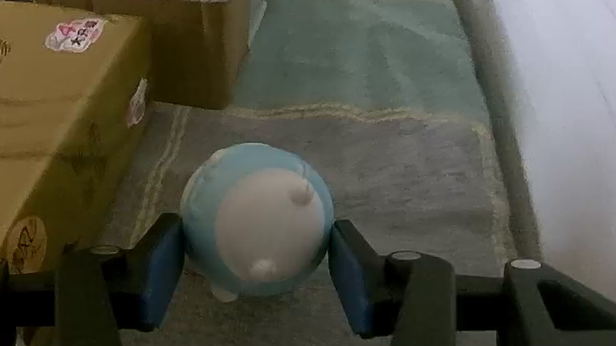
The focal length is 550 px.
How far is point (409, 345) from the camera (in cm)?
6.6
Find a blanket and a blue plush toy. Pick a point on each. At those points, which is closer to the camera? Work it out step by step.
Blanket: at (364, 56), depth ≈ 29.1 cm
Blue plush toy: at (258, 216), depth ≈ 12.4 cm
Depths: 12.4 < 29.1
Closer: blue plush toy
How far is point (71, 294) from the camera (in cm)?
8.0
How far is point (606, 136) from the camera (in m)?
0.17
